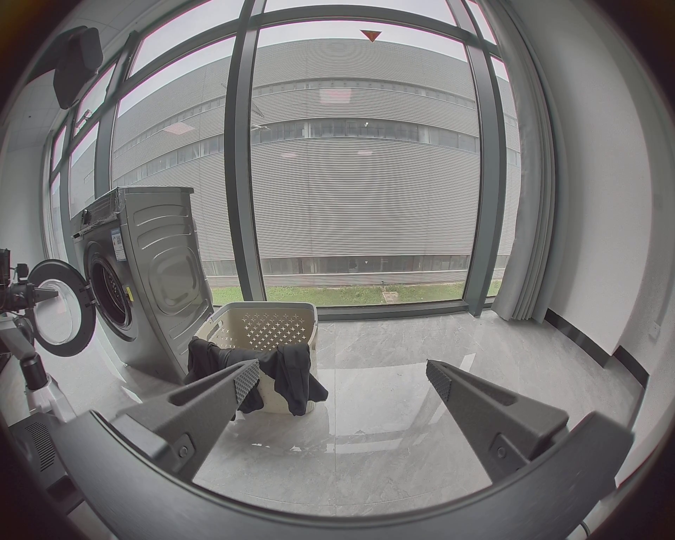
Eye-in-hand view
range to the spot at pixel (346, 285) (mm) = 1140
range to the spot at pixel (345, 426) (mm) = 514
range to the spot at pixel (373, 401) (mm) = 606
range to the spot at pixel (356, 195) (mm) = 962
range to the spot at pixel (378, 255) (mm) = 1082
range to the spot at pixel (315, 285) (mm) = 1136
